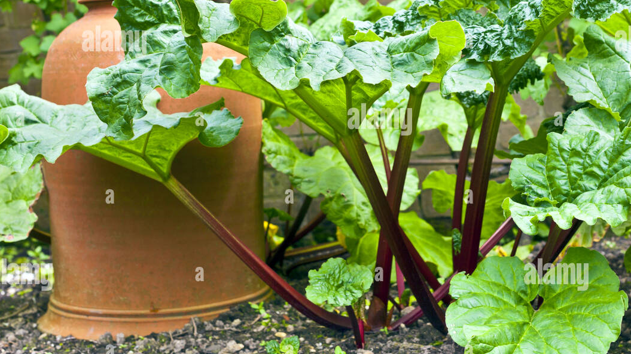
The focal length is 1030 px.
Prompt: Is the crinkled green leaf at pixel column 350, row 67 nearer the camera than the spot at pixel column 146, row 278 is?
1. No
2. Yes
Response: 2

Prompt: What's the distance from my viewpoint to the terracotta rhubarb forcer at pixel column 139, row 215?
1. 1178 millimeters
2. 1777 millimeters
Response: 2

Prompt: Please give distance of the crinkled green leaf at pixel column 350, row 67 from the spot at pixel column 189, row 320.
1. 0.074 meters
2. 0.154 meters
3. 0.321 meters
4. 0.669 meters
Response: 4

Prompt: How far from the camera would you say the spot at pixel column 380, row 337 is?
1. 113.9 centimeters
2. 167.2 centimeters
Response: 2

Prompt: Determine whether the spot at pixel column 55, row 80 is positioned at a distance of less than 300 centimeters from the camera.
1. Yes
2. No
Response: 1

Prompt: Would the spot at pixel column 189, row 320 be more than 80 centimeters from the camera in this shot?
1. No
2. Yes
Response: 2

